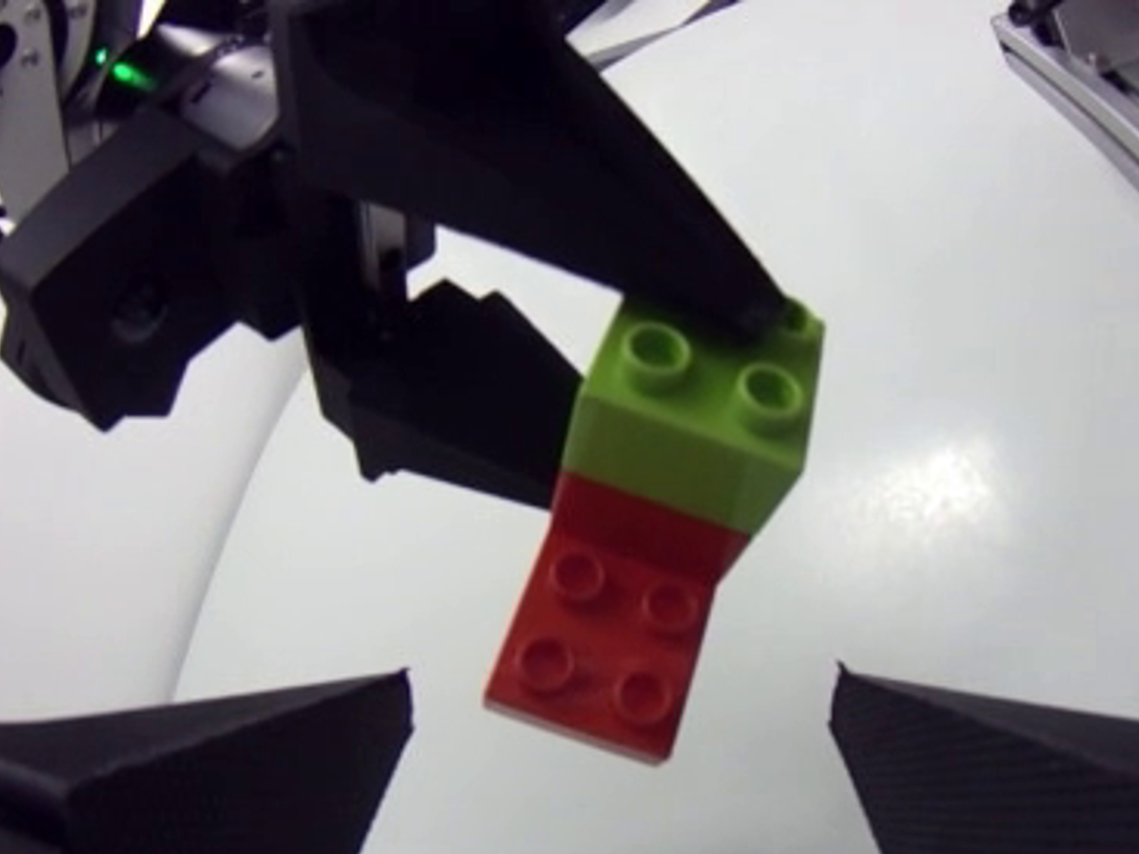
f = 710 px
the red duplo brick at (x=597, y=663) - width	0.029 m
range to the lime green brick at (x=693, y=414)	0.089 m
